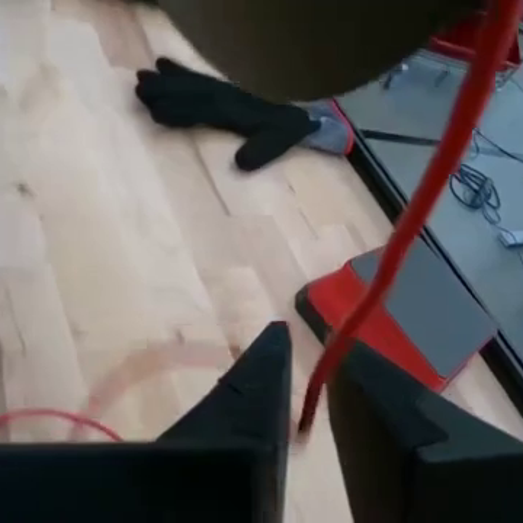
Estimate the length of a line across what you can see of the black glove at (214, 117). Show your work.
True span ≈ 14.5 cm
Edges: (136, 88), (290, 146)
Apparent span = √((290 − 136)² + (146 − 88)²) = 165 px
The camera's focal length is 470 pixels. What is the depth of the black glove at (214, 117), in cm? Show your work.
Depth = focal length × true span / apparent span = 470 × 14.5 / 165 = 41.3 cm
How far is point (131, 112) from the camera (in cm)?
38.2
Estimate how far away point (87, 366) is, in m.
0.242
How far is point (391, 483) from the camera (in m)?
0.066
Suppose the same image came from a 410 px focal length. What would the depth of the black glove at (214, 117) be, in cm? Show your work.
Depth = focal length × true span / apparent span = 410 × 14.5 / 165 = 36.0 cm
